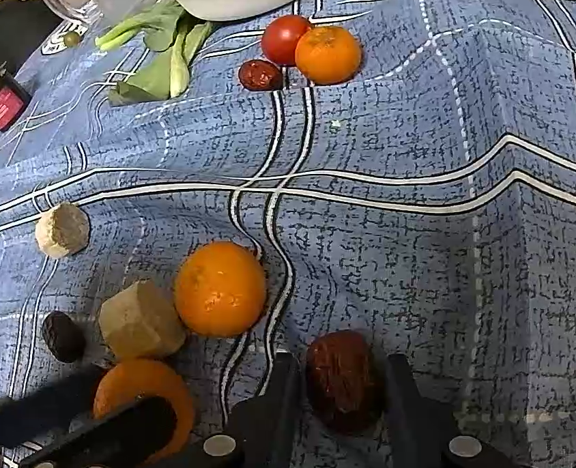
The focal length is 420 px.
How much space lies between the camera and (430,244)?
0.134 metres

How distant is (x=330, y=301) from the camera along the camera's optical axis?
0.455ft

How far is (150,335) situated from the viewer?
0.138m

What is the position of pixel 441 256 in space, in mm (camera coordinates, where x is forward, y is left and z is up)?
(130, -50, -7)

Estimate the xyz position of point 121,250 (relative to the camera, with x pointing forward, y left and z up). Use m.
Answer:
(0.198, 0.084, -0.008)

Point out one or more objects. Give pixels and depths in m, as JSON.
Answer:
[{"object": "red date", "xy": [344, 382], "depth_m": 0.112}]

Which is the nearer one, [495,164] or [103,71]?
[495,164]

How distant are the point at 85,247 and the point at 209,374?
118 millimetres

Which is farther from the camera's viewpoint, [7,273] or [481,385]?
[7,273]

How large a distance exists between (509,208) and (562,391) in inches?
2.23

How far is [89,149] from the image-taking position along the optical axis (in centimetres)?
24.7

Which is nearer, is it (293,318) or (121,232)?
(293,318)

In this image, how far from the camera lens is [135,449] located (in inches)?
4.28

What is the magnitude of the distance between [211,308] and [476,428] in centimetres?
9.1

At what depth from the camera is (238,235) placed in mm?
169

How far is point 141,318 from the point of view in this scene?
0.138 metres

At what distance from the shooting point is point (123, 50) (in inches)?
13.45

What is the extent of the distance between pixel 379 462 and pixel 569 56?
0.584 ft
